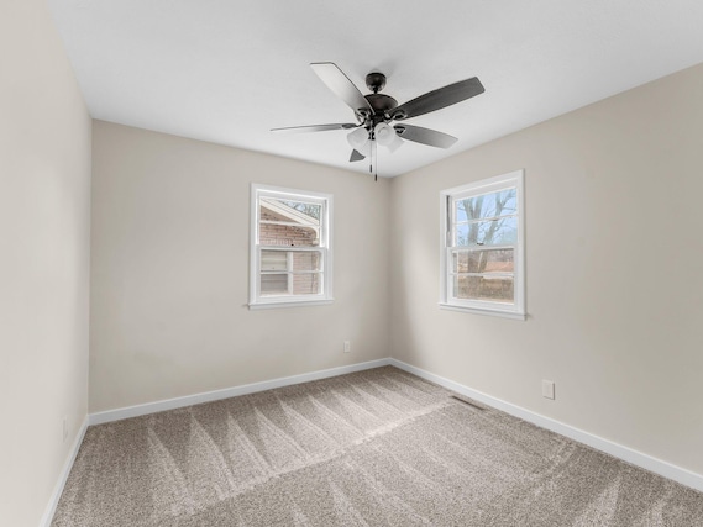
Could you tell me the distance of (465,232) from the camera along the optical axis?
3672 mm

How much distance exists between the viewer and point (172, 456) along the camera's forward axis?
2.43 m

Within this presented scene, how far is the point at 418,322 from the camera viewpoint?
4.16m

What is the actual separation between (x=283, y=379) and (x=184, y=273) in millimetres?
1521

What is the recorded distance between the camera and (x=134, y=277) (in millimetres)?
3073

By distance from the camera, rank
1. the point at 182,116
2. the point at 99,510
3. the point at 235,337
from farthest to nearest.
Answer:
1. the point at 235,337
2. the point at 182,116
3. the point at 99,510

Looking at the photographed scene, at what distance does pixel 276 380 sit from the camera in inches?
146

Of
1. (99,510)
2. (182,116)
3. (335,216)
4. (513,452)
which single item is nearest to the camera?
(99,510)

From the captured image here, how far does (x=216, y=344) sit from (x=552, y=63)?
356cm

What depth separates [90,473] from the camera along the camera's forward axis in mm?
2231

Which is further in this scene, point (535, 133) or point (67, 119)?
point (535, 133)

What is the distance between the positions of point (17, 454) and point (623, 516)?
290 cm

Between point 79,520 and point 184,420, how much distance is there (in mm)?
1127

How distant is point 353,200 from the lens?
4.31m

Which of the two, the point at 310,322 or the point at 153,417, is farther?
the point at 310,322

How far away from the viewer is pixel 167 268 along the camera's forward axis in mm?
3220

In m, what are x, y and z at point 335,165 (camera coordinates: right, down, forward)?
(-0.19, -1.18, 4.12)

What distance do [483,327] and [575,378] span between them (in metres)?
0.89

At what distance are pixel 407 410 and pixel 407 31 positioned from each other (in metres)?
2.93

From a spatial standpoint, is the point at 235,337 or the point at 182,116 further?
the point at 235,337

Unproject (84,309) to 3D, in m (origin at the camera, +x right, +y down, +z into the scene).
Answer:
(-2.08, 0.36, 2.74)

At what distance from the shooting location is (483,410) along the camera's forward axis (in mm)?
3102

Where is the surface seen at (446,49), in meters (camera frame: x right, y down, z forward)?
(0.55, -1.22, 1.93)
